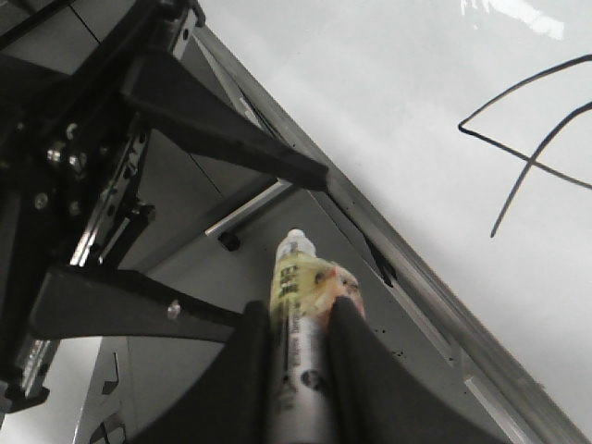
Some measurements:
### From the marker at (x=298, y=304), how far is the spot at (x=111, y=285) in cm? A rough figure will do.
About 8 cm, straight-line.

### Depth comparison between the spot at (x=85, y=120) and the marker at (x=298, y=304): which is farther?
the spot at (x=85, y=120)

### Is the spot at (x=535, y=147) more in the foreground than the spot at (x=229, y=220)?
yes

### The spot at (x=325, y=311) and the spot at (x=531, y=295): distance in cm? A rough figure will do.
My estimate is 17 cm.

